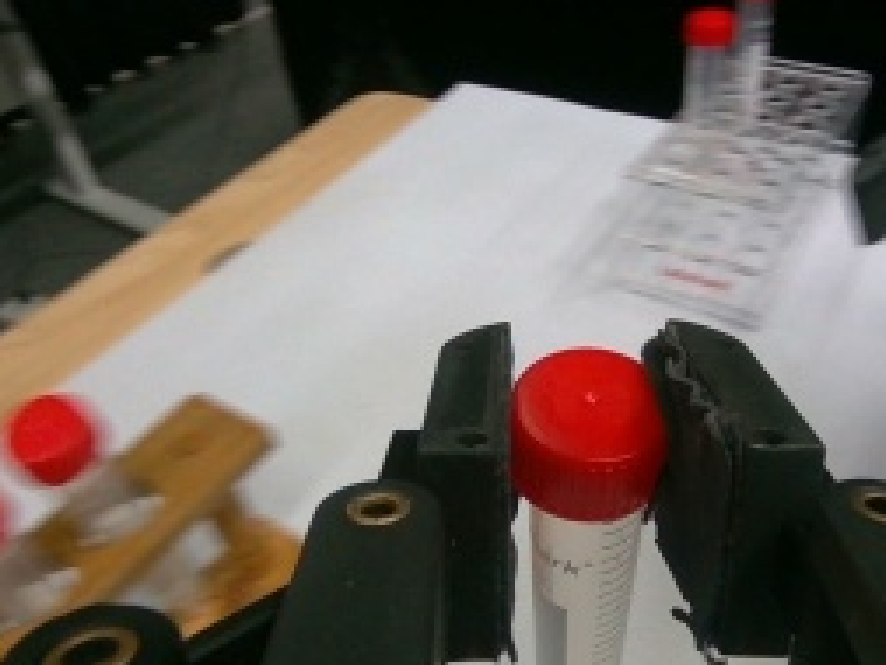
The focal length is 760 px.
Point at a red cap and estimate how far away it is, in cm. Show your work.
Position in the image: (583, 414)
Endpoints: (588, 351), (588, 519)
Apparent span = 519 - 351 = 168 px
Real span: about 2.0 cm
Depth = focal length * real span / apparent span = 760 * 2.0 / 168 = 9.0 cm
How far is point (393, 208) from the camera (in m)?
0.488
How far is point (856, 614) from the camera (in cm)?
6.2
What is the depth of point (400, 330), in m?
0.401
